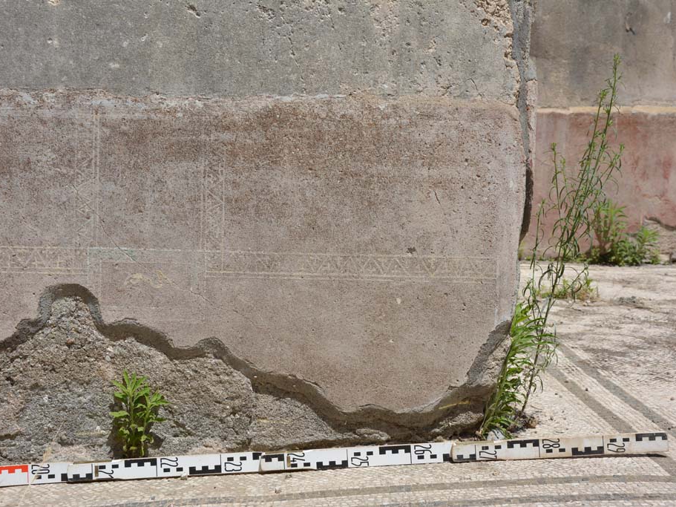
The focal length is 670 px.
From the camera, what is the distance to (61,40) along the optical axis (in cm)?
232

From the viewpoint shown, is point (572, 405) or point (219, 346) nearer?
point (219, 346)

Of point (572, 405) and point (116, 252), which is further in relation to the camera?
point (572, 405)

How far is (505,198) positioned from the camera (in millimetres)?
2397

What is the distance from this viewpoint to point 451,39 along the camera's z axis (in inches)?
93.2

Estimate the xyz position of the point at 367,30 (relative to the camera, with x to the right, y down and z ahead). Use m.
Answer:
(0.10, -0.79, 2.36)

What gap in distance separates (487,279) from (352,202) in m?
0.56

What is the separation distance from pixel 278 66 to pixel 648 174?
5111mm

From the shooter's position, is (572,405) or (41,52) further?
(572,405)

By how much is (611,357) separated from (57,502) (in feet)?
8.75

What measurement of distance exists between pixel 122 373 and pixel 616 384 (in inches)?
85.3

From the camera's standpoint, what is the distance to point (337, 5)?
235cm

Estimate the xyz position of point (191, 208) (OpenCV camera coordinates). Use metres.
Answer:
(-0.52, -0.16, 2.35)

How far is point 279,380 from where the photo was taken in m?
2.40

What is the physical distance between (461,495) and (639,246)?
4.88 meters

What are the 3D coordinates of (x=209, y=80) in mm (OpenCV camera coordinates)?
(-450, -606, 2343)

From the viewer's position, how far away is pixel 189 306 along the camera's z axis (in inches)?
93.3

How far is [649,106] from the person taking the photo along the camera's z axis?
6464 millimetres

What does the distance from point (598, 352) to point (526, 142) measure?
62.0 inches

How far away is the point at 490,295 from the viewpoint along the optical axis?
241cm

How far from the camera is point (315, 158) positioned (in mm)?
2364
